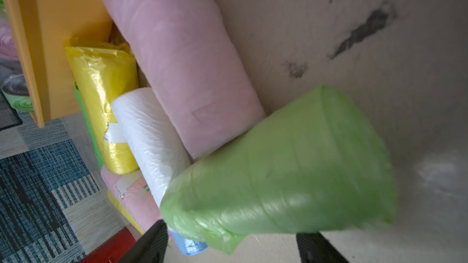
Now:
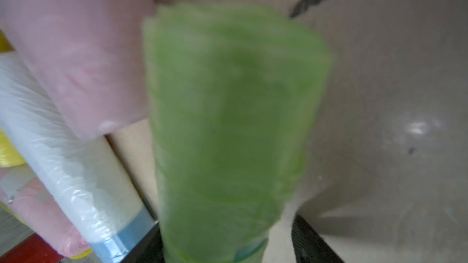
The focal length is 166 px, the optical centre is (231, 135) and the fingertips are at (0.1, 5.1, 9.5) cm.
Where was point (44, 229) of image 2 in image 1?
[141, 218]
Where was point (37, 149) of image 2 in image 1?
[145, 154]
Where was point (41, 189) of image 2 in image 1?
[140, 188]
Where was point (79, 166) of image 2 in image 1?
[169, 168]
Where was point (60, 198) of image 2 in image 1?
[156, 192]
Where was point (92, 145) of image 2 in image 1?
[177, 153]
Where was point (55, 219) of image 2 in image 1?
[148, 211]
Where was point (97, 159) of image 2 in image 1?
[179, 165]
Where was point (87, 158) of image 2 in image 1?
[173, 162]
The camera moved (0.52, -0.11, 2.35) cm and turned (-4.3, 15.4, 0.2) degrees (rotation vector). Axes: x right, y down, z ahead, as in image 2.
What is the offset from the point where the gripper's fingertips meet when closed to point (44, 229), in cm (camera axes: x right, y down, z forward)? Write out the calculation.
Match in image 1: (141, 218)
Lens distortion: small
With the camera's turn undone = (141, 218) rotated by (4.3, -15.4, -0.2) degrees = (77, 219)
Disparity in x = 77 - 44 = 33 px
Pixels from centre = 77 - 231 = -154 px
Depth = (focal length * move right - pixels from centre * move ahead) / disparity = (166 * 0.52 - (-154) * 2.35) / 33 = (86.32 - (-361.9)) / 33 = 448.22 / 33 = 13.6 cm
Right of the camera ≈ -15.4 cm
Down from the camera ≈ 7.2 cm
From the fingertips = (right, down, depth) - fingertips = (-15.4, 7.2, 13.6) - (0.1, 5.1, 9.5) = (-15.5, 2.1, 4.1) cm
Between the fingers? no
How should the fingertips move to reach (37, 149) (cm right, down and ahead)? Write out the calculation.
Match in image 1: (145, 154)
Lens distortion: small
With the camera's turn undone = (145, 154) rotated by (4.3, -15.4, -0.2) degrees = (78, 144)
Disparity in x = 78 - 37 = 41 px
Pixels from centre = 78 - 231 = -153 px
Depth = (focal length * move right - pixels from centre * move ahead) / disparity = (166 * 0.52 - (-153) * 2.35) / 41 = (86.32 - (-359.55)) / 41 = 445.87 / 41 = 10.9 cm
Right of the camera = (x - centre x) * depth / focal length = (37 - 231) * 10.9 / 166 = -12.7 cm
Down from the camera = (y - centre y) * depth / focal length = (149 - 135) * 10.9 / 166 = 0.9 cm
From the fingertips = (right, down, depth) - fingertips = (-12.7, 0.9, 10.9) - (0.1, 5.1, 9.5) = (-12.8, -4.2, 1.4) cm
Between the fingers? no
